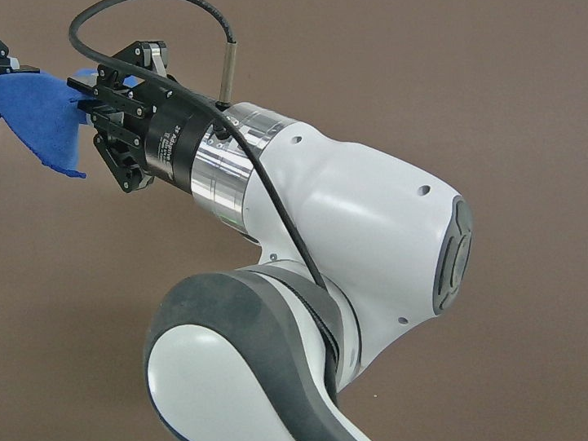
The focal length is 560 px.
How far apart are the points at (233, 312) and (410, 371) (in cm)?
63.7
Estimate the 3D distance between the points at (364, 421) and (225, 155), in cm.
60.6
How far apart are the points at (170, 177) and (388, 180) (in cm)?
16.3
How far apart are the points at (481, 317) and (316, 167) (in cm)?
62.4
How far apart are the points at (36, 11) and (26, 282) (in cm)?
42.7
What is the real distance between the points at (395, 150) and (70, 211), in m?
0.508
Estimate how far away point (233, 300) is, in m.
0.286
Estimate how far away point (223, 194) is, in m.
0.371
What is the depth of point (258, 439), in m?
0.269
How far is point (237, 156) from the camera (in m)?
0.363
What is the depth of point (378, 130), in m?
0.873
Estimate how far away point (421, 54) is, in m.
0.882
